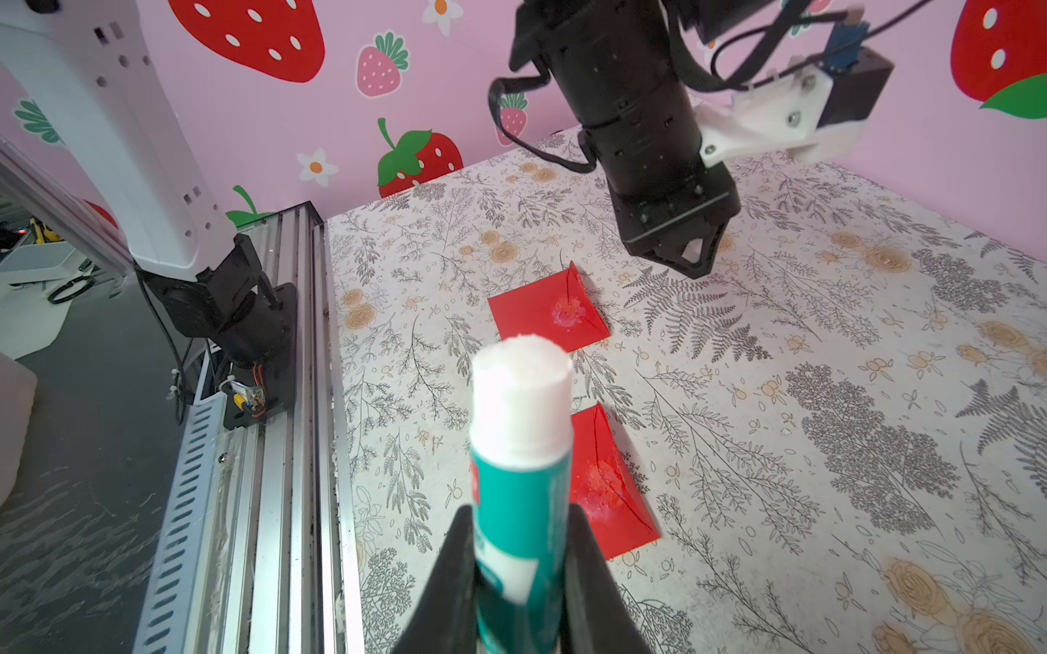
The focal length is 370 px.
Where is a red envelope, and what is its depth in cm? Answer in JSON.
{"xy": [550, 309], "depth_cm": 43.1}
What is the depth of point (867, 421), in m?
0.306
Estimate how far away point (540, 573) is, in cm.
6.8
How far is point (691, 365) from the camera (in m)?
0.362
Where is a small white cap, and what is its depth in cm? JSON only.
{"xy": [521, 434], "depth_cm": 6.1}
